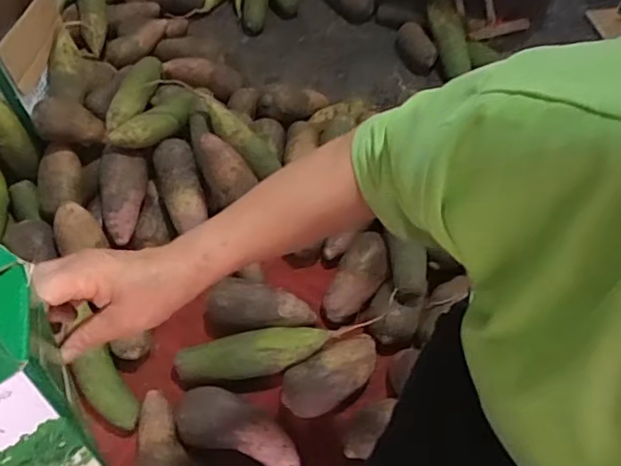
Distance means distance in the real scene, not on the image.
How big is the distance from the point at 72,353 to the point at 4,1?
0.939 meters

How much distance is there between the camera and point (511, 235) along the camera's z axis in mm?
297

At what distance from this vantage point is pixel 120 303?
0.383 m

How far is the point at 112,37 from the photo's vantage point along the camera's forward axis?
3.756 ft

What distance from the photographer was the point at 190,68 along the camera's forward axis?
1.014m

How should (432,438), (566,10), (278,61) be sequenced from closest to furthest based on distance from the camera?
(432,438), (278,61), (566,10)

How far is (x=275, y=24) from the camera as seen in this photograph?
1243mm

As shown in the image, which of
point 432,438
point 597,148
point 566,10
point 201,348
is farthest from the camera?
point 566,10

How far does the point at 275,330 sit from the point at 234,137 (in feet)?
1.010

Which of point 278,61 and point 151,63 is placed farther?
point 278,61

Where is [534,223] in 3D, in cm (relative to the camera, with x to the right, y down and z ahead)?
(10.9, -0.5, 27.9)

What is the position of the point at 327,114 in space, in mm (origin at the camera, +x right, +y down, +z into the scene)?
(32, -224, 1063)

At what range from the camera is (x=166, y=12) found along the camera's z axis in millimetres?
1235

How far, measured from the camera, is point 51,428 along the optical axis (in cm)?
35.1

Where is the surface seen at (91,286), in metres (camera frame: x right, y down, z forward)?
(-0.148, 0.036, 0.368)

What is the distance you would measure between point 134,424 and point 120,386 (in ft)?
0.199

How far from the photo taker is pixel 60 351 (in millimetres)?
389

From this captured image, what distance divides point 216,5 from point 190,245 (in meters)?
1.008

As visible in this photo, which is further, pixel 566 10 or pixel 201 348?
pixel 566 10

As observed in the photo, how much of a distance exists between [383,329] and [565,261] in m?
0.595

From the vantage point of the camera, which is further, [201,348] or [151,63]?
[151,63]

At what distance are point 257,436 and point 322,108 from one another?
2.011ft

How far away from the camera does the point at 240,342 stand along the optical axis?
816 millimetres
